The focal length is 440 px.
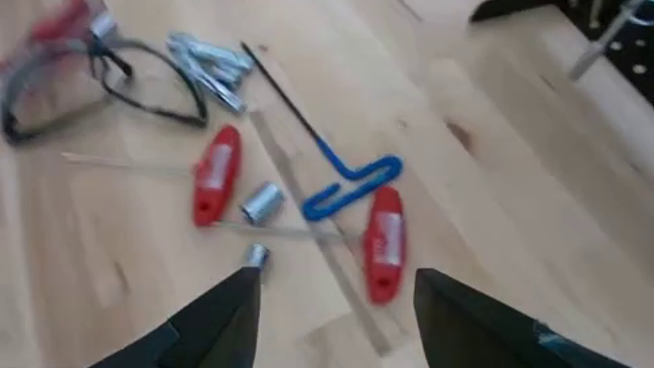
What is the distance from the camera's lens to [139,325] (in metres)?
0.241

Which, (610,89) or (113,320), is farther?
(610,89)

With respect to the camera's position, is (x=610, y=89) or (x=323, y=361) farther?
(x=610, y=89)

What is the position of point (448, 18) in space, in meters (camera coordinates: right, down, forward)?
(0.107, -0.146, 0.398)

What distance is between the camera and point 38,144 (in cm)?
30.0

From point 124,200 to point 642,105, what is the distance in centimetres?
39.7

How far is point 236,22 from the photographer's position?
379 millimetres

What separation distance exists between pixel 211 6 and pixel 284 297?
27.3 cm

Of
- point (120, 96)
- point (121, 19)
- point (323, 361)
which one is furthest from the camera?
point (121, 19)

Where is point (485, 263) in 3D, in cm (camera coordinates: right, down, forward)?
(9.9, 5.0, 27.8)

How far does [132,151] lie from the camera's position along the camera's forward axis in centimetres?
30.2

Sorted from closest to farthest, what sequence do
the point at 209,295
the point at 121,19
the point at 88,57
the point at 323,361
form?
the point at 209,295 < the point at 323,361 < the point at 88,57 < the point at 121,19

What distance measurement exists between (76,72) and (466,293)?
356mm

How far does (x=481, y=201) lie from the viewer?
302 mm

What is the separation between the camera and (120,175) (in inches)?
11.49

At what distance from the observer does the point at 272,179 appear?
0.299 meters

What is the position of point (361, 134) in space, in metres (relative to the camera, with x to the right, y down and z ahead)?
(0.025, -0.036, 0.325)

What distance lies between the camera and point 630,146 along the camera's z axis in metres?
0.336

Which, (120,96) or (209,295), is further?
(120,96)

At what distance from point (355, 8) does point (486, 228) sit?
0.228 meters

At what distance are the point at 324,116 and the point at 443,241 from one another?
0.126 meters

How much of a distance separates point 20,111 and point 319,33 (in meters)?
0.245

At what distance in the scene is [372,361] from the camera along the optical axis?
0.791 feet
